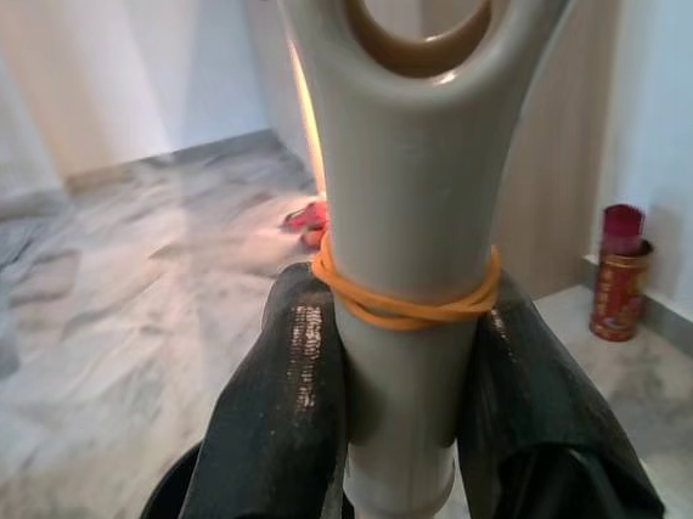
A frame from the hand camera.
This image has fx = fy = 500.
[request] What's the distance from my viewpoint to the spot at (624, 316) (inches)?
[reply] 44.9 inches
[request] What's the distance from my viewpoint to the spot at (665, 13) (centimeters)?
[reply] 92.2 centimeters
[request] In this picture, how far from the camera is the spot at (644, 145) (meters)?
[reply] 1.049 meters
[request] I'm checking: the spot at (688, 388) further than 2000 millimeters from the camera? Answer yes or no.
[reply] No
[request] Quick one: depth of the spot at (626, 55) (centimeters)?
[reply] 102.5 centimeters
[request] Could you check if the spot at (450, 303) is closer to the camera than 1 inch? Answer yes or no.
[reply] No
